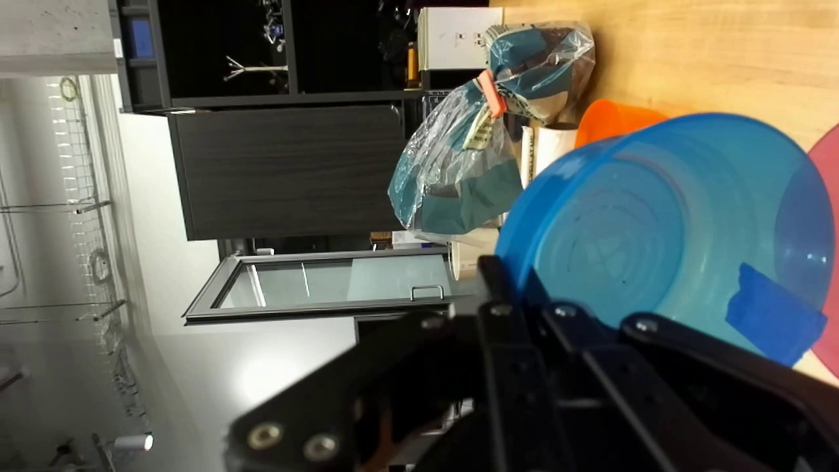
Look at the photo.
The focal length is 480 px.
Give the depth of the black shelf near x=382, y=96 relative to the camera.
133.7 cm
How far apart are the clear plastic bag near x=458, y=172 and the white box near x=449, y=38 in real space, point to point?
43.8 cm
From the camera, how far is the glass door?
439.5 cm
